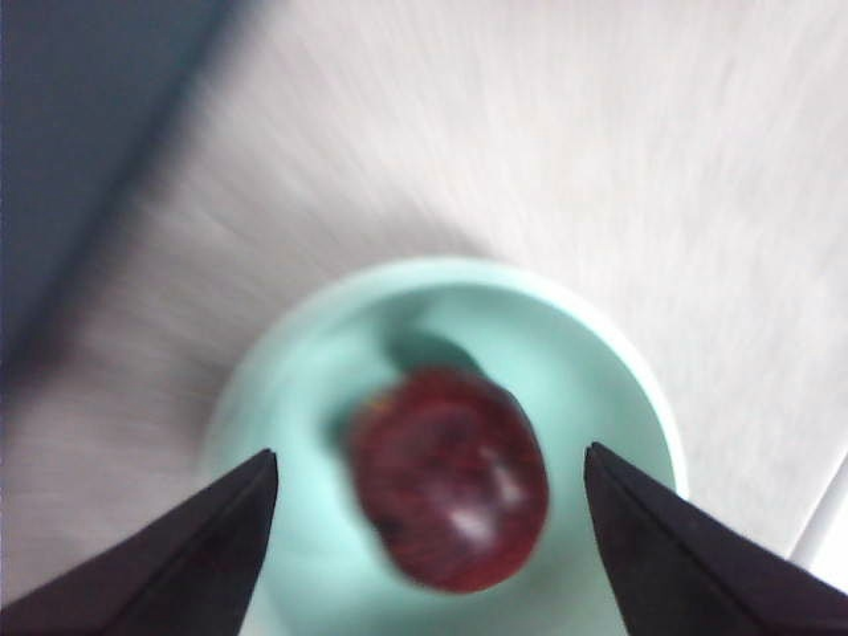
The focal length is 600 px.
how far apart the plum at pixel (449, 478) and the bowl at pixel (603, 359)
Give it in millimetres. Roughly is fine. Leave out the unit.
51
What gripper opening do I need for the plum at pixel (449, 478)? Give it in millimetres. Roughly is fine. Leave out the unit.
48
